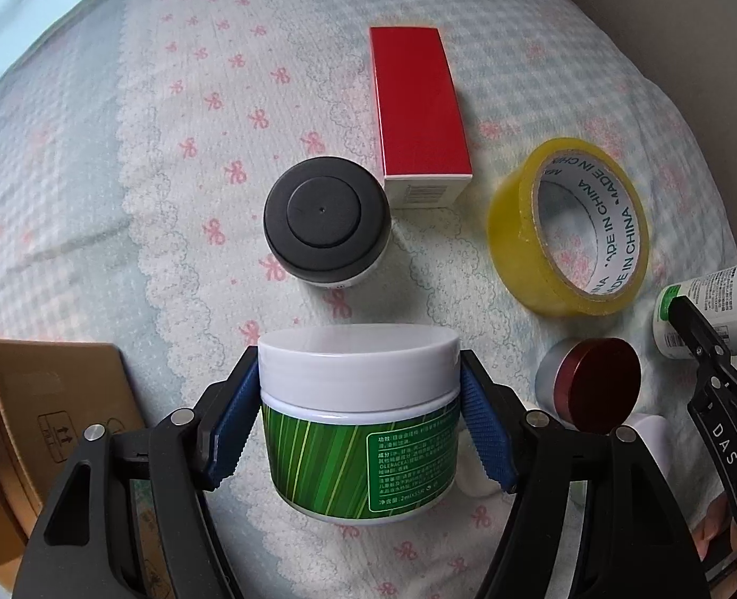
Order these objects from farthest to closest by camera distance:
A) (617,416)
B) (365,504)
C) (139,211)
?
1. (139,211)
2. (617,416)
3. (365,504)

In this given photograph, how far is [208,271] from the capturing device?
162mm

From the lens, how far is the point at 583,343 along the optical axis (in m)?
0.146

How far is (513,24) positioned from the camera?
18.2 centimetres

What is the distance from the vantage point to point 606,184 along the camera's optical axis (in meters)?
0.145

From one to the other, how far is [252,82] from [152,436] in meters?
0.206

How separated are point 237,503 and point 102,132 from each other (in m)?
0.273

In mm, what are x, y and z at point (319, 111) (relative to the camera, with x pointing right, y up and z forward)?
(-29, 111, 170)

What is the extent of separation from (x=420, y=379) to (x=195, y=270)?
0.454 feet

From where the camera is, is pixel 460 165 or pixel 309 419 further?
pixel 460 165

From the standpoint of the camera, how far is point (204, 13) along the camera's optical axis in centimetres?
17.4

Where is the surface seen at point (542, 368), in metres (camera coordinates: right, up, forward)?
(0.097, -0.040, 0.163)

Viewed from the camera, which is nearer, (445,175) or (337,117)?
(445,175)

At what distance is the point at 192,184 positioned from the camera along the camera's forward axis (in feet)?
0.533

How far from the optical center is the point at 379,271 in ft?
0.545

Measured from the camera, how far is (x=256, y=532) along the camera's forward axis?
14.9 centimetres

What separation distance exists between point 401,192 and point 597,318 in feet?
0.469

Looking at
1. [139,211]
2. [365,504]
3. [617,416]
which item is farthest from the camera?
[139,211]

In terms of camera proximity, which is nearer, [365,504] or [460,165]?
[365,504]

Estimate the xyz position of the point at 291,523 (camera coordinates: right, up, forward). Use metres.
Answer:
(-0.042, -0.129, 0.151)

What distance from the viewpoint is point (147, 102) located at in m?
0.164

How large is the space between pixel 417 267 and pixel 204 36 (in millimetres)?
245

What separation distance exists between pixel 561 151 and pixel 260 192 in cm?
16.4
